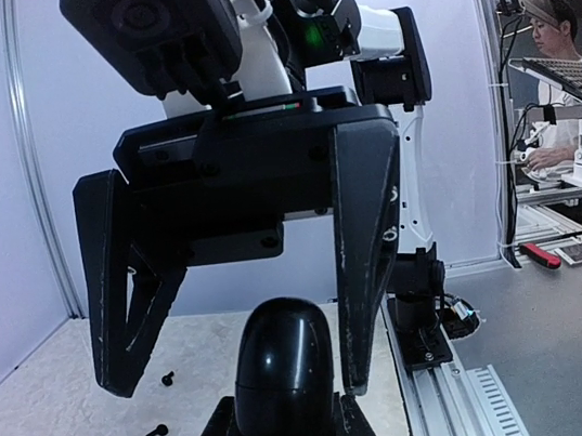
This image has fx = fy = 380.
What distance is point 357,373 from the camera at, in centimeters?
9.3

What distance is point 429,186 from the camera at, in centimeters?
71.9

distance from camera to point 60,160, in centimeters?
76.4

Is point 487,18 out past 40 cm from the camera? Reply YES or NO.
YES

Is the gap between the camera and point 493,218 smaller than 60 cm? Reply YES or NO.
NO

